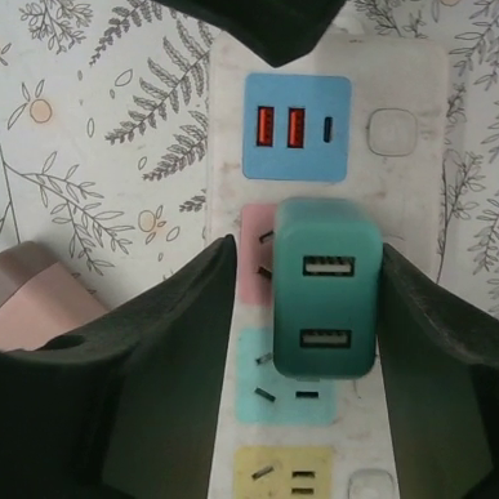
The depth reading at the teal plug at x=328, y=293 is 0.120 metres.
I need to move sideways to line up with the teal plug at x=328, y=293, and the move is 0.007 metres to the right.
